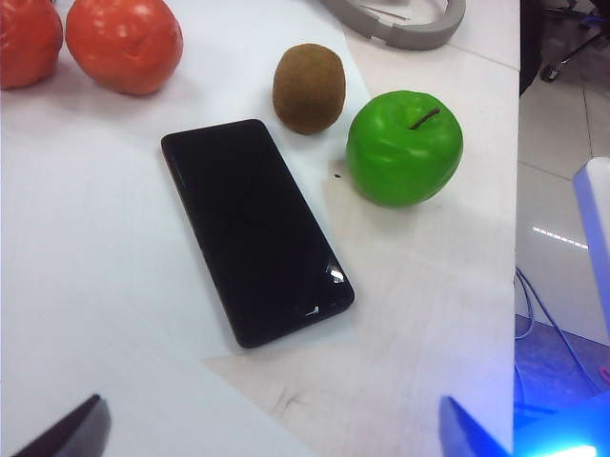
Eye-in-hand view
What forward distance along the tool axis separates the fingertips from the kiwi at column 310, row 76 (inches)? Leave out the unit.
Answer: 10.6
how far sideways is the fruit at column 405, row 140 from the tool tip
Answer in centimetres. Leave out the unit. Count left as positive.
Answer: -6.8
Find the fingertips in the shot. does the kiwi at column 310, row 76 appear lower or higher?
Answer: Higher.
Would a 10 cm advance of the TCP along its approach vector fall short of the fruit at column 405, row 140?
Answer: Yes.
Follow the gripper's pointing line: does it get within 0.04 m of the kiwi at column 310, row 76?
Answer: Yes.
